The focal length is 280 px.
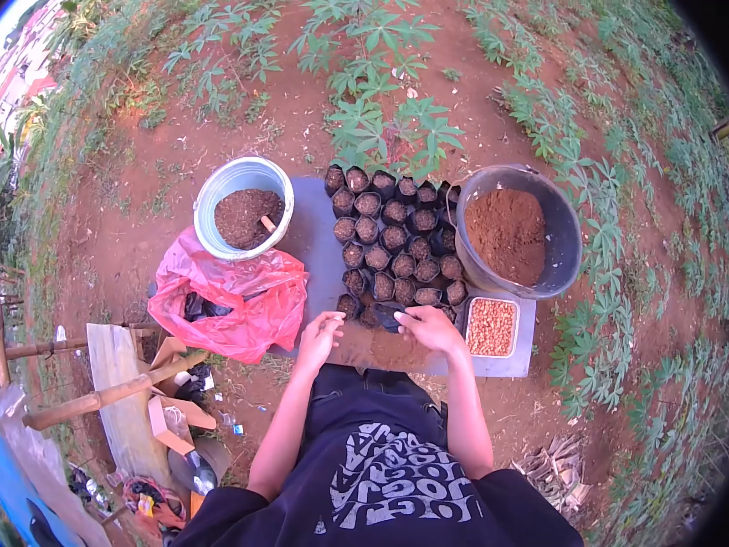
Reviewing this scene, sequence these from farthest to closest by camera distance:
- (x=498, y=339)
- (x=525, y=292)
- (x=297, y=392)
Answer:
1. (x=498, y=339)
2. (x=525, y=292)
3. (x=297, y=392)

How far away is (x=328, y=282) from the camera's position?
2.484 feet

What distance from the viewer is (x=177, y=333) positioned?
1.978 feet

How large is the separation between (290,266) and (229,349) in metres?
0.250

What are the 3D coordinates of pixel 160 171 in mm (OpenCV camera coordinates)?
(-1488, -773, 1562)

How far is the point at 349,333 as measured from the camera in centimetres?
70.4

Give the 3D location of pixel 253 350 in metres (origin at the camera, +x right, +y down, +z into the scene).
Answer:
(-0.255, 0.177, 0.594)

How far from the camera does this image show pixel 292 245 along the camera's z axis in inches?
29.22

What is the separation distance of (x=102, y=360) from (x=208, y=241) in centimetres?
133.7

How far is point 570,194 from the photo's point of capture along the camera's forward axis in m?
1.121

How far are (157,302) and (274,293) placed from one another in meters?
0.341

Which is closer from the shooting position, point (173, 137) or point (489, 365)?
point (489, 365)

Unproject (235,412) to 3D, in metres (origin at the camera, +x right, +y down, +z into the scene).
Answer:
(-0.749, 0.818, 1.371)

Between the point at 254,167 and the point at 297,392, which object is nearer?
the point at 297,392

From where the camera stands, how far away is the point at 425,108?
3.577 ft

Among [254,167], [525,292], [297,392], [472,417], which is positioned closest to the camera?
[472,417]

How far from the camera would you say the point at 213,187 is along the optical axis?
1.999 feet

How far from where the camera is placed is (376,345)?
700 mm

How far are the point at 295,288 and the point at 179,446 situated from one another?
1215 millimetres

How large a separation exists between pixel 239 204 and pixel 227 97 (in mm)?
1134

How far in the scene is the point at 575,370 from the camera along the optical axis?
1.361 meters

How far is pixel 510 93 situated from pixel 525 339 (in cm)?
158.6

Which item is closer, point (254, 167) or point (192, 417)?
point (254, 167)
